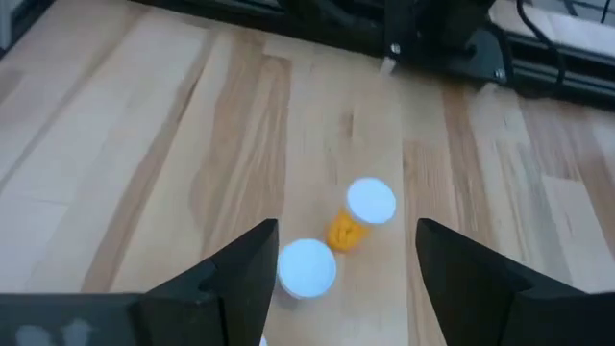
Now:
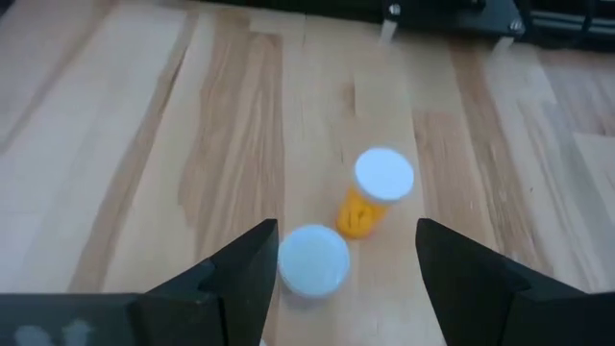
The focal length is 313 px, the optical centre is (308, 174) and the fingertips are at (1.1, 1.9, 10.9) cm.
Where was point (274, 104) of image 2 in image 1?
[280, 123]
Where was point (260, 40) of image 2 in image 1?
[272, 63]
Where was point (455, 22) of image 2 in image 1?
[447, 65]
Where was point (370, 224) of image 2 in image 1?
[356, 240]
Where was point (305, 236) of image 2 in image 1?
[299, 249]
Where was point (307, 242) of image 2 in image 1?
[302, 254]
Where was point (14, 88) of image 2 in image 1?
[45, 89]
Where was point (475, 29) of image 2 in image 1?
[464, 73]
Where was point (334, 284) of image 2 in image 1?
[323, 290]
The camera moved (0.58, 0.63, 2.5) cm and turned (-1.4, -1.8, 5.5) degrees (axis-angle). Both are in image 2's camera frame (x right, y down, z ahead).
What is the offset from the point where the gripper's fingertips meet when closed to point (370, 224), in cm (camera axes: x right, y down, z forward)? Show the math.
In image 1: (356, 240)
Lens distortion: small
Without the rotation = (356, 240) rotated by (1.4, 1.8, -5.5) degrees = (372, 227)
Shift in y = 227 − 224 = 3 px, too small to triangulate
Depth ≈ 16.9 cm
Right of the camera = (x − centre x) × depth / focal length = (370 − 308) × 16.9 / 313 = 3.3 cm
Down from the camera = (y − centre y) × depth / focal length = (224 − 174) × 16.9 / 313 = 2.7 cm
Offset = (right, down, depth) − fingertips = (3.3, 2.7, 16.9) − (1.1, 1.9, 10.9) = (2.2, 0.8, 6.0) cm
Is that point where the fingertips would close? no
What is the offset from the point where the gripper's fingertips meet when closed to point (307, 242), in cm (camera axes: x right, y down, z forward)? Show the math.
In image 1: (302, 254)
Lens distortion: small, but there's too little parallax to triangulate reliably
Depth ≈ 11.7 cm
Right of the camera = (x − centre x) × depth / focal length = (307 − 308) × 11.7 / 313 = 0.0 cm
Down from the camera = (y − centre y) × depth / focal length = (242 − 174) × 11.7 / 313 = 2.5 cm
Offset = (right, down, depth) − fingertips = (0.0, 2.5, 11.7) − (1.1, 1.9, 10.9) = (-1.1, 0.6, 0.8) cm
Is that point where the fingertips would close? yes
